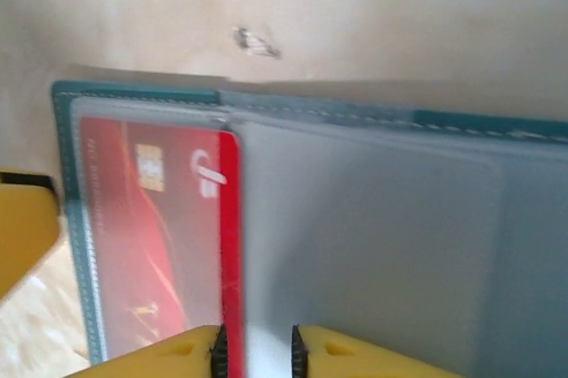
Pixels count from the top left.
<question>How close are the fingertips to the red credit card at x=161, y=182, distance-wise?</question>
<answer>48 mm in a straight line.</answer>
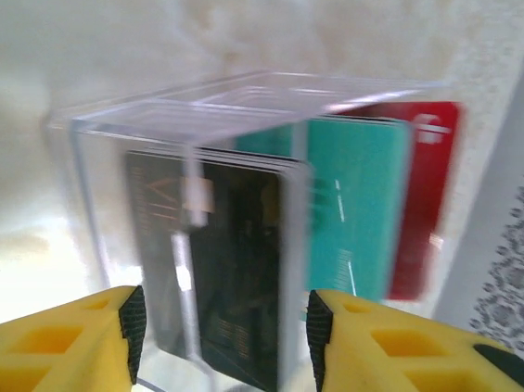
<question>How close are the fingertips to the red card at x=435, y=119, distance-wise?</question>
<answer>94 mm in a straight line.</answer>
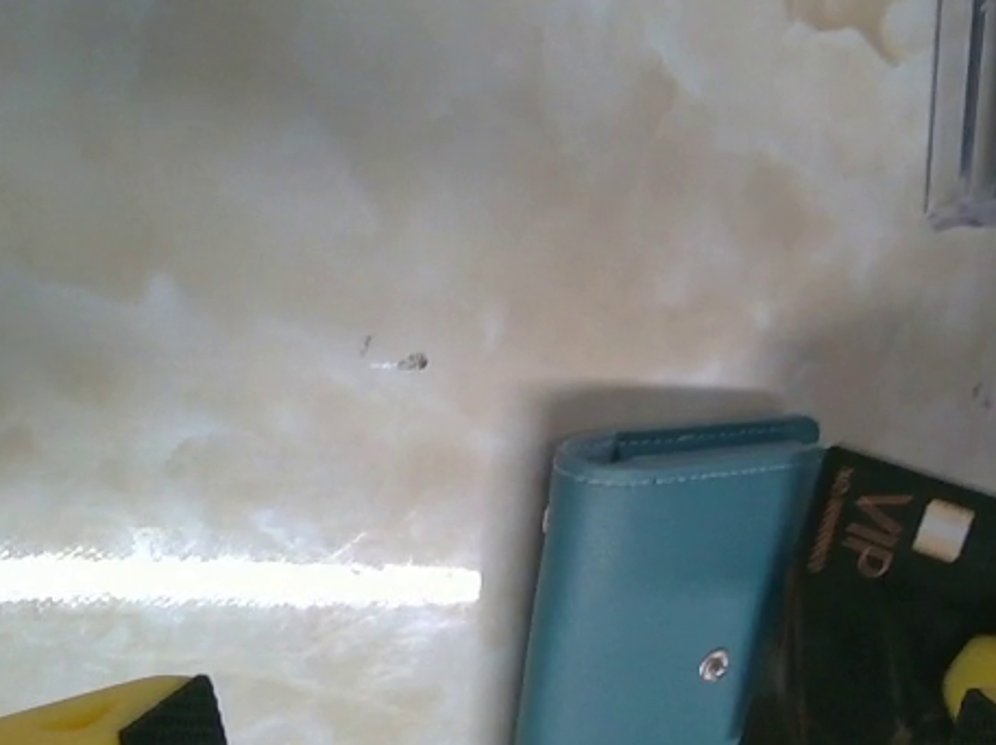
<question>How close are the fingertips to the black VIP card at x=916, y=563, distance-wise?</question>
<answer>114 mm in a straight line.</answer>
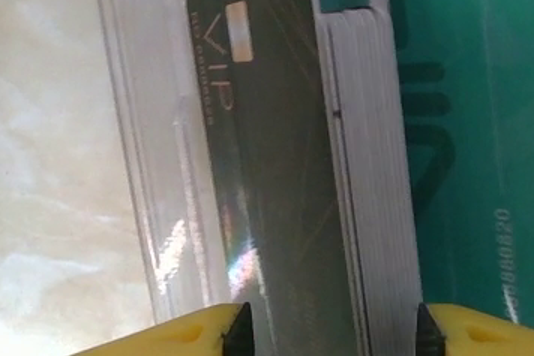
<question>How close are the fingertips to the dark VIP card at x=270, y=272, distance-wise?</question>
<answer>16 mm in a straight line.</answer>
